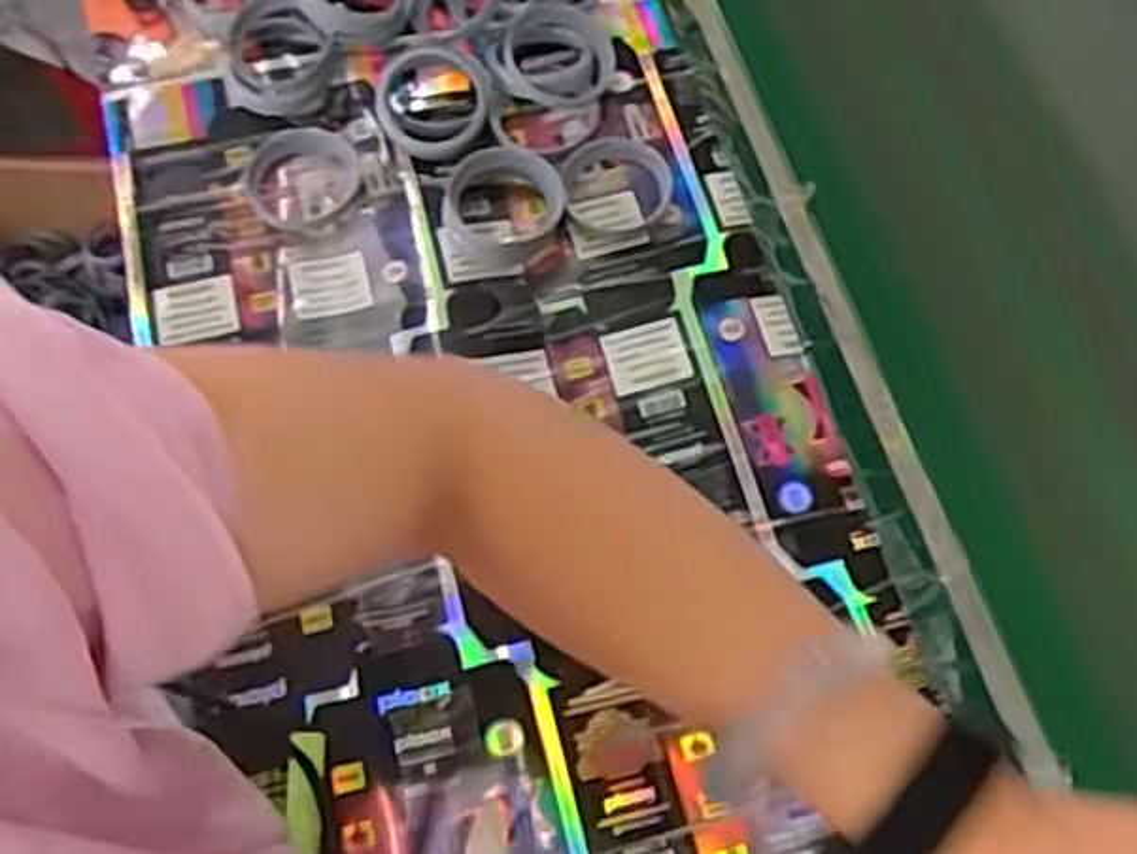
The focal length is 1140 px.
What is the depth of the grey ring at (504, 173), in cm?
60.1
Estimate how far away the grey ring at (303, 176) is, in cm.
60.6
